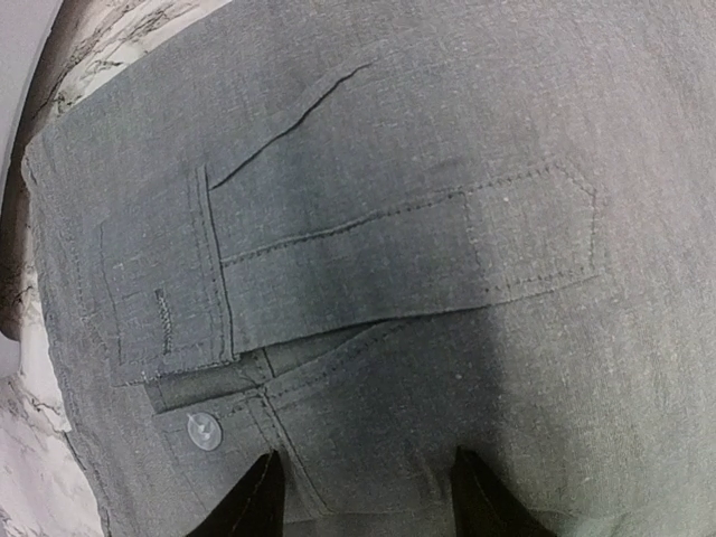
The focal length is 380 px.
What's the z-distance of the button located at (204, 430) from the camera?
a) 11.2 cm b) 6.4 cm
a) 11.2 cm
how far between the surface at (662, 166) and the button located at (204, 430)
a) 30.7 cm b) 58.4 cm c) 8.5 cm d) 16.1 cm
d) 16.1 cm
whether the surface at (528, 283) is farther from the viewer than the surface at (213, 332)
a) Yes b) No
b) No
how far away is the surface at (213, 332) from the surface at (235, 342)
0.9 cm
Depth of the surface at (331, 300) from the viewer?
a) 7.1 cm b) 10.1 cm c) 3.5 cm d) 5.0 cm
b) 10.1 cm
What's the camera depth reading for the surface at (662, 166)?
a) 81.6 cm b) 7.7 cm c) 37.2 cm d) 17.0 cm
b) 7.7 cm
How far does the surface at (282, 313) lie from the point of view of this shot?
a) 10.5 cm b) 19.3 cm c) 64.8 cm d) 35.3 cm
a) 10.5 cm
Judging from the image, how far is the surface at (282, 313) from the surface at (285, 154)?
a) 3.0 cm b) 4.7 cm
b) 4.7 cm
